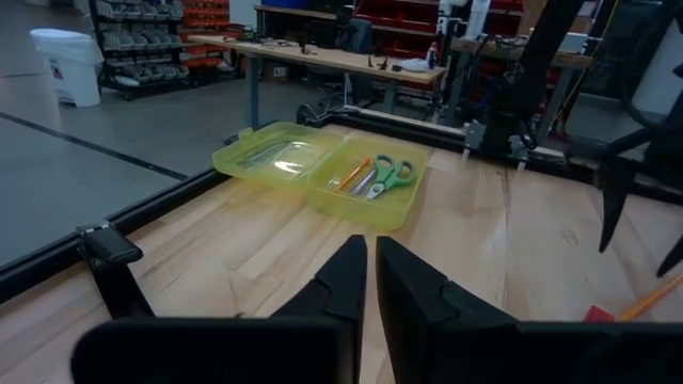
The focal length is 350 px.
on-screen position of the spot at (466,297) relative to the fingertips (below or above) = below
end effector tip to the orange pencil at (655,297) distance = 43.5 centimeters
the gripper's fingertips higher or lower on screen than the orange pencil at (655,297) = higher
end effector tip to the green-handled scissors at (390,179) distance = 42.8 centimeters
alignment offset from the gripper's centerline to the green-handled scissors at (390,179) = 5.9 centimeters right, 10.3 centimeters down
